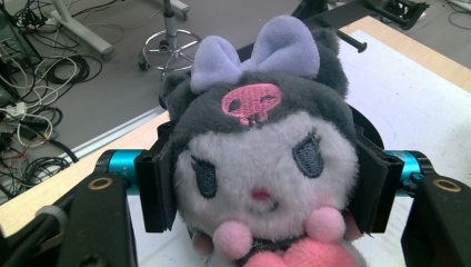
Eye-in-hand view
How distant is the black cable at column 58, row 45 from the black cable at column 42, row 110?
46.9 centimetres.
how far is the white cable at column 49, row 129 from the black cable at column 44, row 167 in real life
19.8 centimetres.
